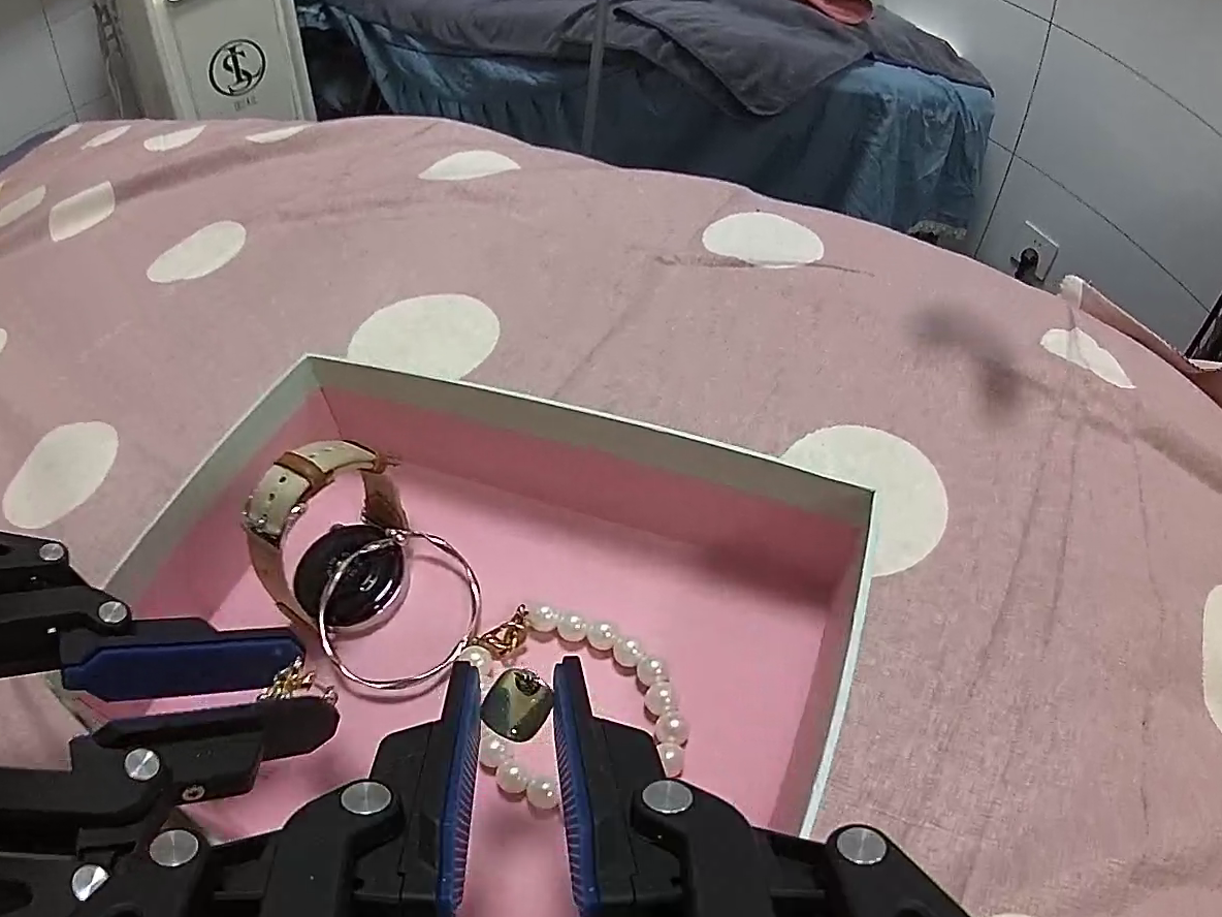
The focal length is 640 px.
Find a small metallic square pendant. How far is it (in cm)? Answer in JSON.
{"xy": [517, 708], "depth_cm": 11.9}
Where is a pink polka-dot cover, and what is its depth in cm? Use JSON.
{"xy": [1038, 399], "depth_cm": 21.2}
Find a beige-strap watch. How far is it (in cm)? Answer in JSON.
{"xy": [357, 579], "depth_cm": 20.0}
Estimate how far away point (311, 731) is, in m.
0.130
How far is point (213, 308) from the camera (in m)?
0.311
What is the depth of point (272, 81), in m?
1.104
